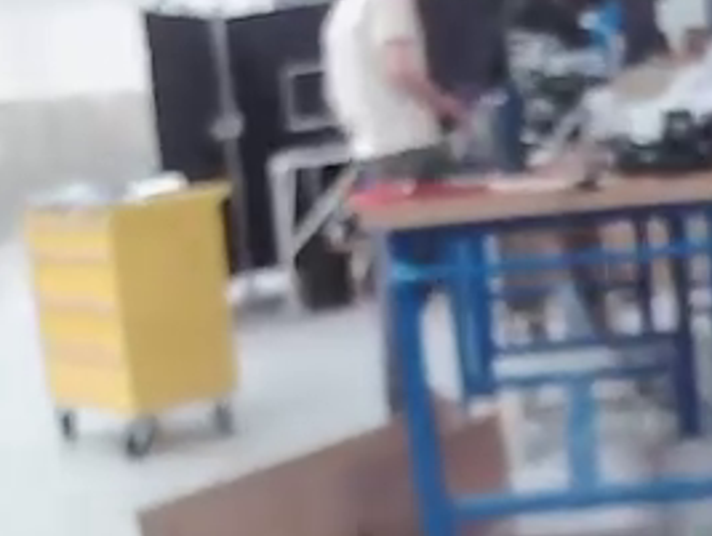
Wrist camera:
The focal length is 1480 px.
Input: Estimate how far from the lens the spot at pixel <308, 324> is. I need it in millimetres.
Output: Close to 6814 millimetres.
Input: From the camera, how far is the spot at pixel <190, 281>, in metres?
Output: The spot at pixel <190, 281> sits about 4.853 metres away.
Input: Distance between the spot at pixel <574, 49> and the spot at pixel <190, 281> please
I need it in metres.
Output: Approximately 1.462 metres.
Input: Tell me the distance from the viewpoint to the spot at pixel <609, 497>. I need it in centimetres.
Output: The spot at pixel <609, 497> sits about 331.6 centimetres away.
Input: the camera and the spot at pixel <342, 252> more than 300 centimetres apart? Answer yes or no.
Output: yes
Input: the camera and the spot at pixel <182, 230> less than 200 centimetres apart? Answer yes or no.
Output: no
